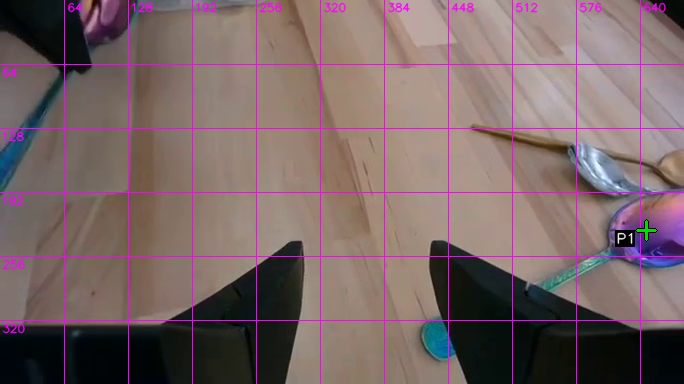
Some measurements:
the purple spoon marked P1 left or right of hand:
right
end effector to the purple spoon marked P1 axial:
9.3 cm
